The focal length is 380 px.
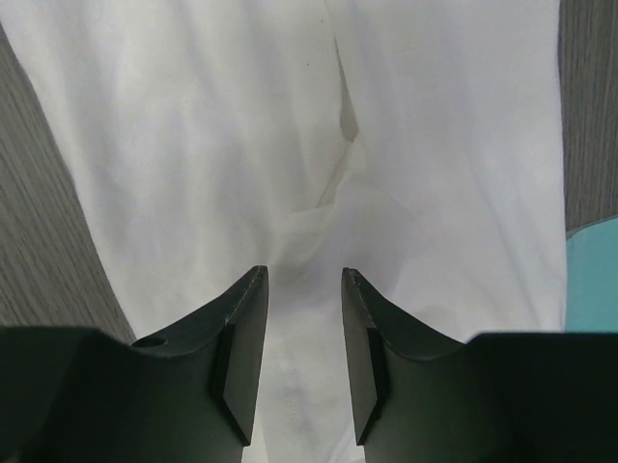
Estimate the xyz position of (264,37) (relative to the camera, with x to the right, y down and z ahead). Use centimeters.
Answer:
(-1.8, -7.7, 15.0)

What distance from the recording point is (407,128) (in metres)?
0.17

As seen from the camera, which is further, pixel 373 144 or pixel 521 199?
pixel 521 199

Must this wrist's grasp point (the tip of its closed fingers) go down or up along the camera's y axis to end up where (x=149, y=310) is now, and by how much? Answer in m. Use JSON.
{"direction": "down", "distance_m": 0.019}

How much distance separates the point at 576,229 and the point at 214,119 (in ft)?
0.68

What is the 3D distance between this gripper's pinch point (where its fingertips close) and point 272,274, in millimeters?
35

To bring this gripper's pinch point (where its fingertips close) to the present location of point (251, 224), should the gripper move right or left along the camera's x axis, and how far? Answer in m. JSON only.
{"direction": "left", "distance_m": 0.024}

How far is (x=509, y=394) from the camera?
0.104 feet

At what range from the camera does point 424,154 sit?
181mm

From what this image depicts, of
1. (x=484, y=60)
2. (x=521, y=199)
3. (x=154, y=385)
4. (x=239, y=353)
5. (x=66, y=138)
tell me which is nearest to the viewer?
(x=154, y=385)

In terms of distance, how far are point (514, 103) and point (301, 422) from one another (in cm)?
19.6

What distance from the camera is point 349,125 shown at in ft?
0.55

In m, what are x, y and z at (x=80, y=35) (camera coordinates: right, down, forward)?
(-0.086, -0.073, 0.140)

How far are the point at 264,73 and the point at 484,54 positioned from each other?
100 mm

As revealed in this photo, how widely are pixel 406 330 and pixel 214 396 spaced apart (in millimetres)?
43

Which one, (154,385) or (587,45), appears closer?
(154,385)

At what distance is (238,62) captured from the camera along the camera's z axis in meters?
0.15

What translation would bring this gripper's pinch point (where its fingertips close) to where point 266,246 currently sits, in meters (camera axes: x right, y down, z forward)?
(-0.018, -0.011, 0.029)

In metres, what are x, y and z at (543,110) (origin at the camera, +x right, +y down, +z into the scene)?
(0.114, -0.059, 0.184)

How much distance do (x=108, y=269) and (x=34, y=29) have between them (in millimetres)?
96

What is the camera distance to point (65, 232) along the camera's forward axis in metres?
0.17

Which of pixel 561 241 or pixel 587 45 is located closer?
pixel 587 45

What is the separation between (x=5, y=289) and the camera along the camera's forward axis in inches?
6.66

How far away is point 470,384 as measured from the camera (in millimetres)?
38

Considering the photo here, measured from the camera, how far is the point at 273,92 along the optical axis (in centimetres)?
15.7

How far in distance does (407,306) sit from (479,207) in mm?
65

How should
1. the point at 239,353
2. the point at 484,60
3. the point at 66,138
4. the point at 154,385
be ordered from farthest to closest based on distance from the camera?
the point at 484,60 → the point at 66,138 → the point at 239,353 → the point at 154,385
